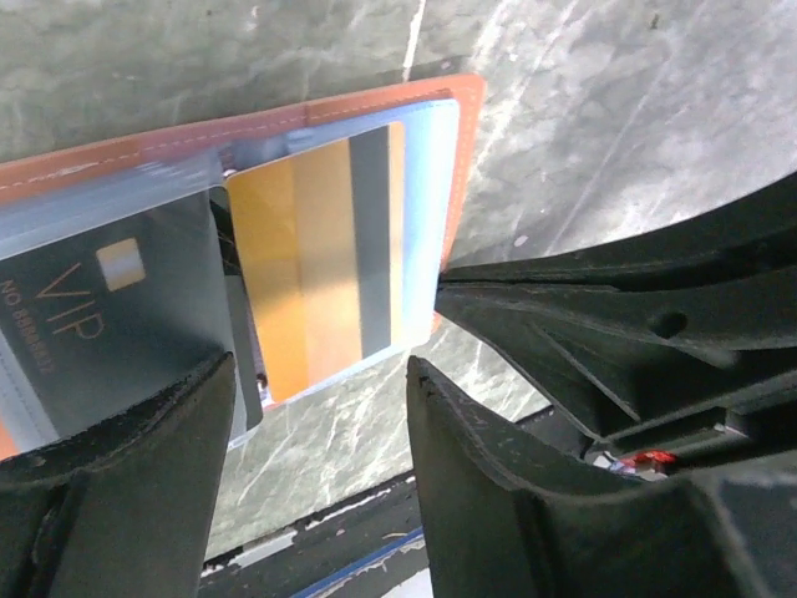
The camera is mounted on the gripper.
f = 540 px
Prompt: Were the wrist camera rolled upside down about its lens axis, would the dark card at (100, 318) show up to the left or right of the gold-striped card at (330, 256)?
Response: right

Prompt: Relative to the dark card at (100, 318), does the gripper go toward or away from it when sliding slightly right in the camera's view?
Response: away from

